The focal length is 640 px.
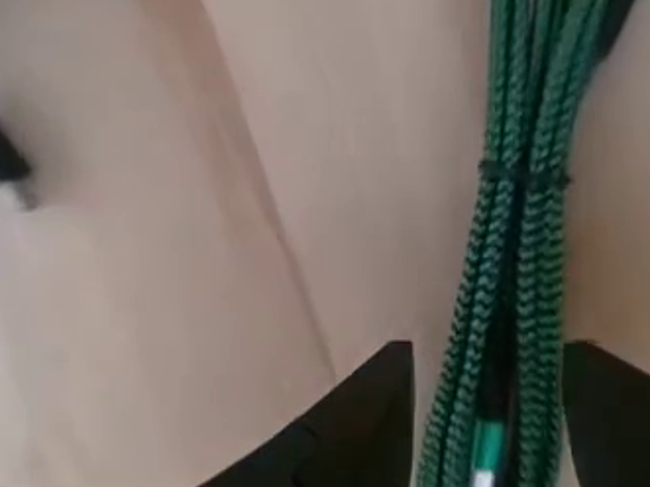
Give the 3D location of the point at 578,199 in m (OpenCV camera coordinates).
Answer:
(0.050, -0.009, 0.119)

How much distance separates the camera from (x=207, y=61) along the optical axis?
0.448 feet

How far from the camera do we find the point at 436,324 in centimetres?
13.1

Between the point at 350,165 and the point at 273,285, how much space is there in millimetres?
31

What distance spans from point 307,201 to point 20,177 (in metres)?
0.06

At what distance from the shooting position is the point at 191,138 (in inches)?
5.51

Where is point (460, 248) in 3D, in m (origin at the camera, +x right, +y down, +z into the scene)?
(0.028, 0.001, 0.127)

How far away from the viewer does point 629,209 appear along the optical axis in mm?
117

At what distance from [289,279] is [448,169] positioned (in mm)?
41

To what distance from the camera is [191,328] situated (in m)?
0.15

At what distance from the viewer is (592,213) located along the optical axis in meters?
0.12

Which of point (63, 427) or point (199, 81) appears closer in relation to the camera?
point (199, 81)

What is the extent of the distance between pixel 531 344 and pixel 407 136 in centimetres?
4.8

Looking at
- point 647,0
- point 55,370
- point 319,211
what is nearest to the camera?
point 647,0

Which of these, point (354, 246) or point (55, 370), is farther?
point (55, 370)

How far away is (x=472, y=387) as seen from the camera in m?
0.12

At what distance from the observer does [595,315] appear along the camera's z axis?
0.12m
